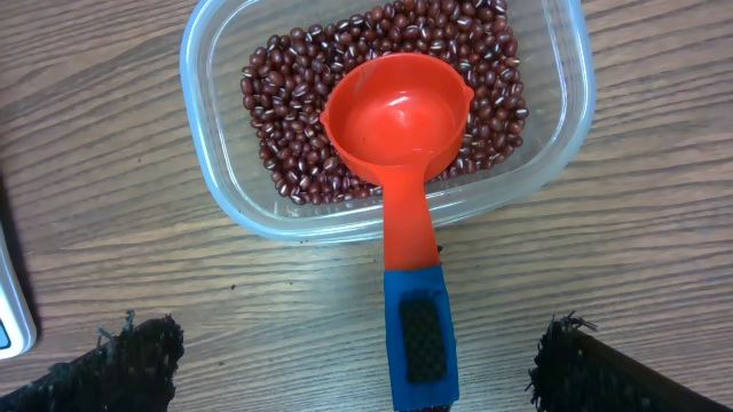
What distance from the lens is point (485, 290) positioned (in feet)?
0.713

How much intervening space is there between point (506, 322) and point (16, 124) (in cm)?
34.1

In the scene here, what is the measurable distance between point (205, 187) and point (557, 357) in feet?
0.695

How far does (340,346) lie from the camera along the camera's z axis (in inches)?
9.02

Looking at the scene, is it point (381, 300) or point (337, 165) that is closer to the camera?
point (337, 165)

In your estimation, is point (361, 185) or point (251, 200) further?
point (361, 185)

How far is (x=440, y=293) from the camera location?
0.129m

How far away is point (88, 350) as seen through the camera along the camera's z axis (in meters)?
0.250

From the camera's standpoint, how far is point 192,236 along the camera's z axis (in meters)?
0.237

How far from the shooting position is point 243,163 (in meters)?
0.172

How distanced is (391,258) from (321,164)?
0.260 ft

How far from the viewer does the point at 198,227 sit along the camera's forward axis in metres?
0.236

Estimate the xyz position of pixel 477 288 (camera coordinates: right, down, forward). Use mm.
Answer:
(66, 50, 218)

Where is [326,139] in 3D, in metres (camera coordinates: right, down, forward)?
(-0.019, -0.034, 0.194)

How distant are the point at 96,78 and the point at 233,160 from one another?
15.3 centimetres

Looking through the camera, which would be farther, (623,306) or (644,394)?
(623,306)

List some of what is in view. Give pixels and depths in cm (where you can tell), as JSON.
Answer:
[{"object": "empty red scoop", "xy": [397, 124], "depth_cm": 18.4}, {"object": "clear tub", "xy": [218, 183]}]

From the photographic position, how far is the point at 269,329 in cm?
23.4
